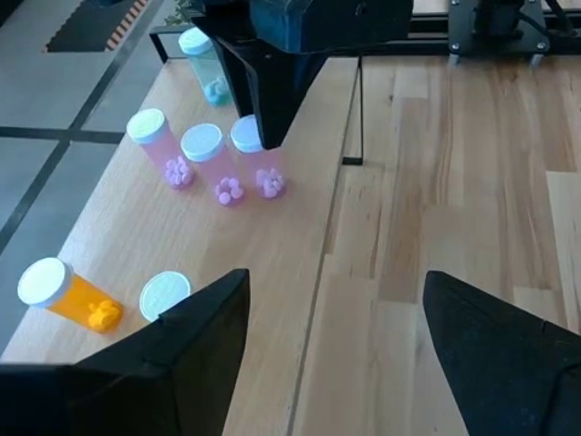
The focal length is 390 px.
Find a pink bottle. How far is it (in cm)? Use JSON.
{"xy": [149, 131], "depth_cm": 26.1}
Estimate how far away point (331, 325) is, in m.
0.382
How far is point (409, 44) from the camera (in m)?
0.556
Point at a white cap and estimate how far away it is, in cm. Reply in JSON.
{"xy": [202, 138], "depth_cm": 24.9}
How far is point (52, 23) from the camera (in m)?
2.577
